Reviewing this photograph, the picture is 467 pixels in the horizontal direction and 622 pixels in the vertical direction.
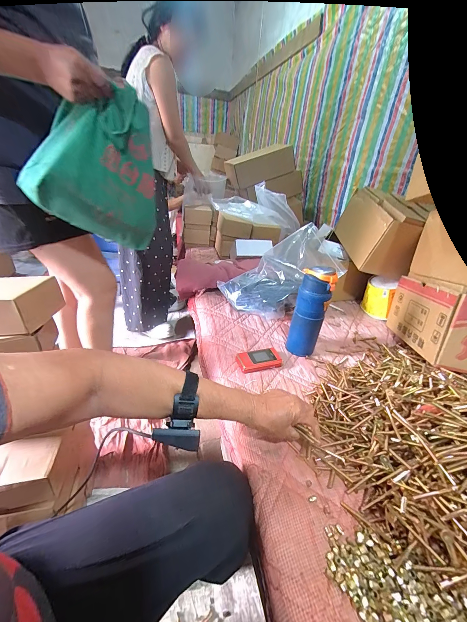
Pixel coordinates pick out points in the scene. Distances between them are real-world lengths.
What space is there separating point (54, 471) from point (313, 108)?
2.209 m

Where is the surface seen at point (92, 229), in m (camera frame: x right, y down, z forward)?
(-0.362, -0.210, 0.649)

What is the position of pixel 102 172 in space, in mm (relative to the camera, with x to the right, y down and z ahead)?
(-301, -321, 584)

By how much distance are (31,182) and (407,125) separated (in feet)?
4.419

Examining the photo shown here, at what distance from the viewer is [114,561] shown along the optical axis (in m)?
0.299

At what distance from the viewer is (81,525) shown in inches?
13.16

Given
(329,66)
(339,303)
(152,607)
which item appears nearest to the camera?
(152,607)

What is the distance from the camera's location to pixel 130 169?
58.5 centimetres

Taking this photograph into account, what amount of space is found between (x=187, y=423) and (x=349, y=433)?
0.286m

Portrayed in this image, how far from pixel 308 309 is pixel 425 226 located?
16.58 inches

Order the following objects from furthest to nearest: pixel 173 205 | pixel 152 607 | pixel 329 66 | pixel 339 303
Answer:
pixel 173 205, pixel 329 66, pixel 339 303, pixel 152 607

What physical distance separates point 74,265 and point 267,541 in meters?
0.787

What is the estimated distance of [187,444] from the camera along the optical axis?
372mm

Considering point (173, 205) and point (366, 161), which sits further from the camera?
point (173, 205)

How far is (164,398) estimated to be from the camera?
354mm

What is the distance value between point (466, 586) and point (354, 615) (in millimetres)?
127

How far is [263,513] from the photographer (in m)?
0.353

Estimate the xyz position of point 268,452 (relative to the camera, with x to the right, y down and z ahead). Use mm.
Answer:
(59, 237, 424)

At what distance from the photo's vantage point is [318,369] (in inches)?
24.03

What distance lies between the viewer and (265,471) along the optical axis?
396 mm

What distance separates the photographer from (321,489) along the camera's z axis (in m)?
0.380

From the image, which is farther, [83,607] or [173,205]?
[173,205]

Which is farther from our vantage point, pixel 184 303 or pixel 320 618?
pixel 184 303
